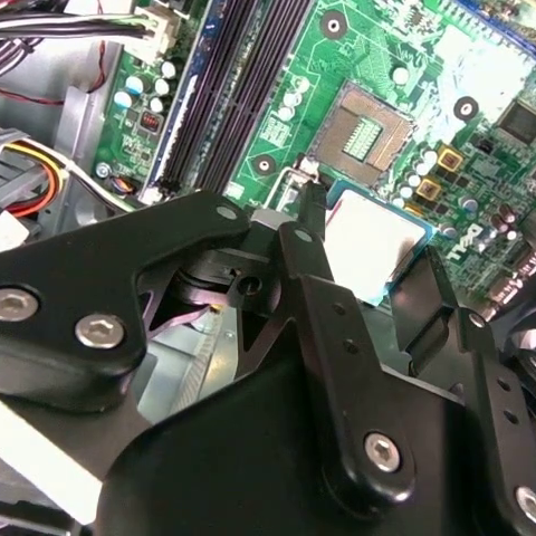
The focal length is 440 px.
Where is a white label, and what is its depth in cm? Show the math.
Position in the image: (466, 240)
Opposite edges: (452, 259), (479, 225)
Size in the image = √((479 − 452)² + (259 − 225)²) = 43 px
Physical size ≈ 2.5 cm
Distance from the camera = focal length × physical size ÷ size in the image = 440 × 2.5 ÷ 43 = 25.6 cm
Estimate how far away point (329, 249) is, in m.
0.147
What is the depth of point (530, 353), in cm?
11.9
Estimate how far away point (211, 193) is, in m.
0.110
